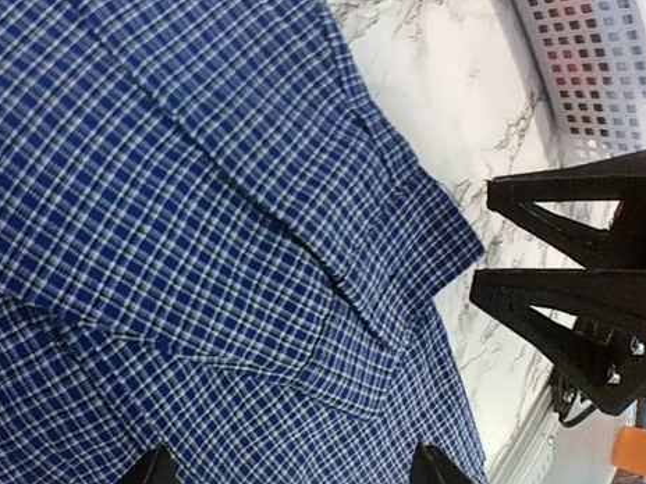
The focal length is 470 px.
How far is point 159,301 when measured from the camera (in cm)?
13.5

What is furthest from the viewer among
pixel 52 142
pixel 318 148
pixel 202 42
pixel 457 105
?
pixel 457 105

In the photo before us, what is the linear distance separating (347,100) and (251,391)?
0.369 feet

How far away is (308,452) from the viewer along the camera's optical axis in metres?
0.18

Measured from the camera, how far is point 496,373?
30.3 cm

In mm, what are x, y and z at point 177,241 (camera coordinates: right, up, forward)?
(-44, 0, 138)

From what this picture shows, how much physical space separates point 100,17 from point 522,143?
284 millimetres

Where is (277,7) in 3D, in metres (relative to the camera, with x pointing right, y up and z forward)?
(-0.015, 0.084, 0.153)

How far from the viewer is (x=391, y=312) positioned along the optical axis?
0.20 meters

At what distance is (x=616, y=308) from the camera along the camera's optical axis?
125mm

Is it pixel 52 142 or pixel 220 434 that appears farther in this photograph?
pixel 220 434

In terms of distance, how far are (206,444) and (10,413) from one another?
0.07 meters

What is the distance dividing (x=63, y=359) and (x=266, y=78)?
0.370 ft

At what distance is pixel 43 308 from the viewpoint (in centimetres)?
11.4

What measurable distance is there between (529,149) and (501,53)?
73 millimetres

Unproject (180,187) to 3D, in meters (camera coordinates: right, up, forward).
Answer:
(-0.044, 0.017, 0.138)

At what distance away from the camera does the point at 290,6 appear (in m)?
0.15

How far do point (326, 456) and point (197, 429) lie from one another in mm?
63

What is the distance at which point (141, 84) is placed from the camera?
12.6cm

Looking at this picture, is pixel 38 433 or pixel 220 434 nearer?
pixel 38 433

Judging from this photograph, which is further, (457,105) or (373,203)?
(457,105)

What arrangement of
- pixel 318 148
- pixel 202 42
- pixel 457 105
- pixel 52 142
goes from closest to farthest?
pixel 52 142 → pixel 202 42 → pixel 318 148 → pixel 457 105

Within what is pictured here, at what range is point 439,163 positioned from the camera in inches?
9.59
